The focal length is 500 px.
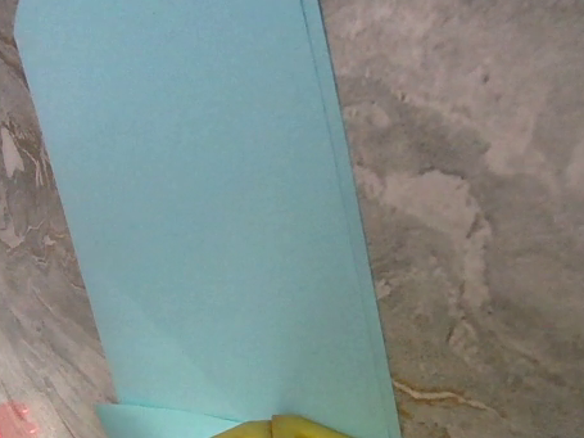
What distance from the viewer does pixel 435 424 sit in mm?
68

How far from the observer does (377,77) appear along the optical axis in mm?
64

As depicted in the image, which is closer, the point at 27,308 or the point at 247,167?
the point at 247,167

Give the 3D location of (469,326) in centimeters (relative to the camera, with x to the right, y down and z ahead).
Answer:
(2.2, 1.3, 6.1)

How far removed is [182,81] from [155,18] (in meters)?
0.014

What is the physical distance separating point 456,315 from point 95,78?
3.77 inches

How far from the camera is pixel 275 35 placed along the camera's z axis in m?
0.074

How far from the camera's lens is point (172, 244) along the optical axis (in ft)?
0.348

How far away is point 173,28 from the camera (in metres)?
0.091

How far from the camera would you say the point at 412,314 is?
2.64 inches

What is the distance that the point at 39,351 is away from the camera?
20.5cm

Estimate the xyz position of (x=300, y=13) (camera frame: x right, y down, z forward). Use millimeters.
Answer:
(1, -28, 70)

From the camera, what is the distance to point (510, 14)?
52 mm

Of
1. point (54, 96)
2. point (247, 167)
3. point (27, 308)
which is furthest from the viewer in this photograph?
point (27, 308)

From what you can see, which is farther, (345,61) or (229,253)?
(229,253)

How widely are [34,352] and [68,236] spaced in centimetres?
9.1

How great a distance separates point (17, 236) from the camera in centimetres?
19.2

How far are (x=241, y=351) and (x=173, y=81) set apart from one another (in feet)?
0.173

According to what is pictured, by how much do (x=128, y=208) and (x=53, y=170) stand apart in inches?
1.79

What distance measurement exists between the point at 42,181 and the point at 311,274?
0.383ft

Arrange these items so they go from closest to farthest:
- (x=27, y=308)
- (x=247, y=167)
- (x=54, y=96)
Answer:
(x=247, y=167)
(x=54, y=96)
(x=27, y=308)

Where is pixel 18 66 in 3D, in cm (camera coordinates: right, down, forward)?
(-8.4, -4.7, 15.2)

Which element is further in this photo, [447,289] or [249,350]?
[249,350]
